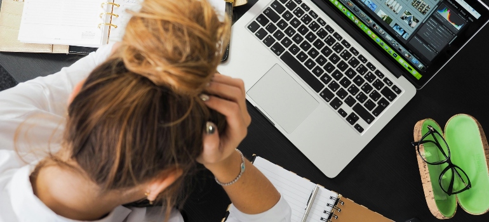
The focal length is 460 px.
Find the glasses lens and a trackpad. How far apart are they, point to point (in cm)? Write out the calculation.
Glasses lens: pixel (434, 149), depth: about 78.3 cm
Trackpad: pixel (282, 98), depth: about 79.4 cm
Difference across the image: about 27.3 cm
Depth difference = 79.4 - 78.3 = 1.1 cm
Total distance = sqrt(difference across the image^2 + depth difference^2) = sqrt(27.3^2 + 1.1^2) = 27.3 cm
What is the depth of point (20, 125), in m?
0.66
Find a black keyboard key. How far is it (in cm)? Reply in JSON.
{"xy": [302, 71], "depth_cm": 80.1}
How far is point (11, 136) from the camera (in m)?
0.67
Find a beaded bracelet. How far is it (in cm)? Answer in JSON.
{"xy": [238, 175], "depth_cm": 66.9}
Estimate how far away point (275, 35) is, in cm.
80.9
